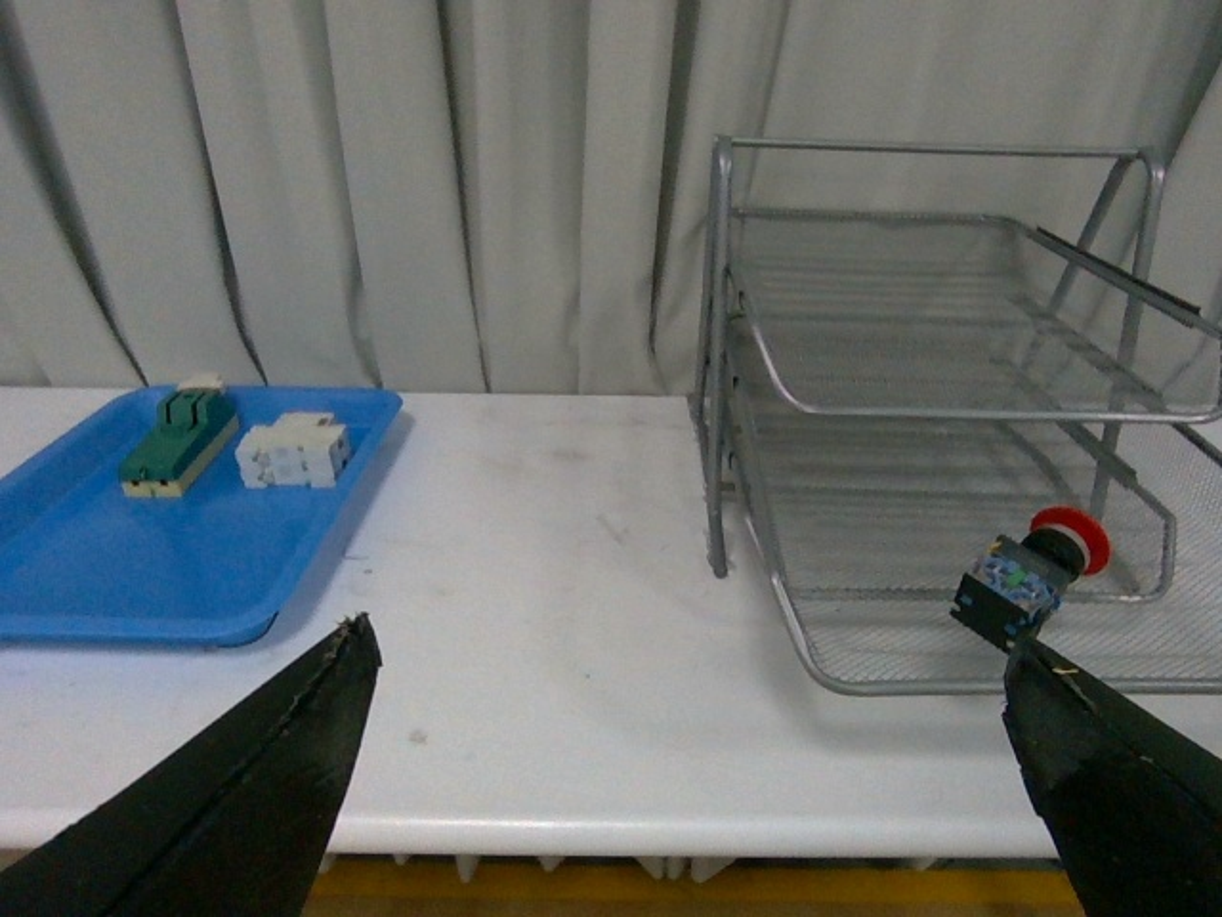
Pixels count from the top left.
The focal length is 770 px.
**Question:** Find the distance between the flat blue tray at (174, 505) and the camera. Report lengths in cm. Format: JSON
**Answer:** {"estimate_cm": 58.8}

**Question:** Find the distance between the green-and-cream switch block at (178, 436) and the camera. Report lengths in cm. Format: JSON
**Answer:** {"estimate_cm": 62.5}

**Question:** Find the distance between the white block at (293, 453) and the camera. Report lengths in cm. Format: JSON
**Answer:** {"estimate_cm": 60.2}

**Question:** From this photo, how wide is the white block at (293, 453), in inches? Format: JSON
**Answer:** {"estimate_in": 3.4}

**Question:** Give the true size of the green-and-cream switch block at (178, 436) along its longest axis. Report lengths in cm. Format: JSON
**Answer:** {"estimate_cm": 11.7}

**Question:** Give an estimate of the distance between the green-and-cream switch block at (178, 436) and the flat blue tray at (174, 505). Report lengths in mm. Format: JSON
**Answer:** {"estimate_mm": 69}

